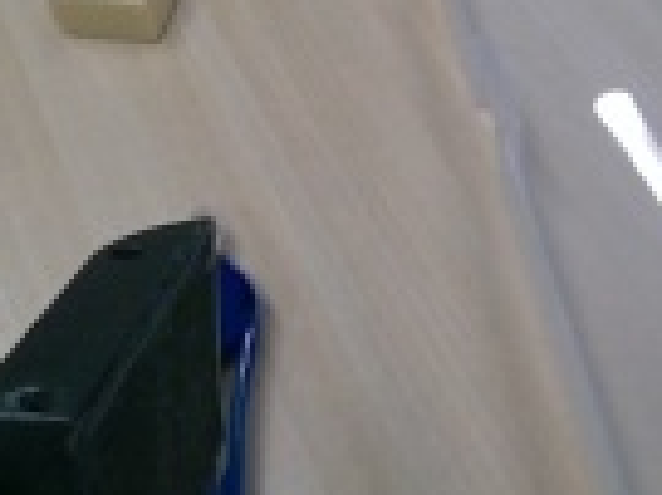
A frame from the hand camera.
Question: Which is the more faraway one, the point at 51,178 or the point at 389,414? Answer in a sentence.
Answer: The point at 51,178 sits farther back.

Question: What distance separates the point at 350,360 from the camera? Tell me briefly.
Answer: Depth: 0.185 m.

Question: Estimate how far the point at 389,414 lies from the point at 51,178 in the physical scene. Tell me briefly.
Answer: Straight line: 0.085 m.

